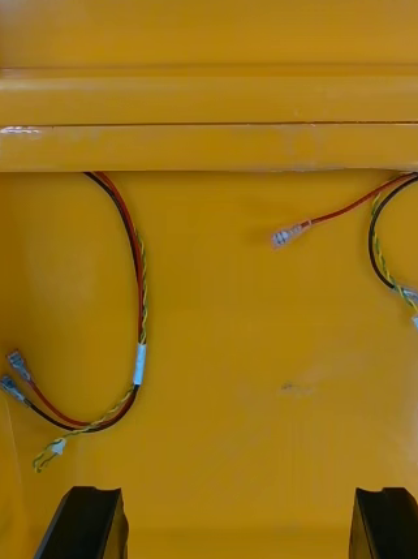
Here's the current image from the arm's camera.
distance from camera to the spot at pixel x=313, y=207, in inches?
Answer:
9.5 inches
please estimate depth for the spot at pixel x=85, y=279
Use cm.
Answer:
26.1 centimetres
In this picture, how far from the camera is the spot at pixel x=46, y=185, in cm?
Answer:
24.4 centimetres
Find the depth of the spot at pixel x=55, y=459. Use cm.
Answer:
30.3 centimetres
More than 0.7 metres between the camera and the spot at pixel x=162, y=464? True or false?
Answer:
false
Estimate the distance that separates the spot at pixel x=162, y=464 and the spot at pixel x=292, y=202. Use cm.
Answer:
16.8 centimetres
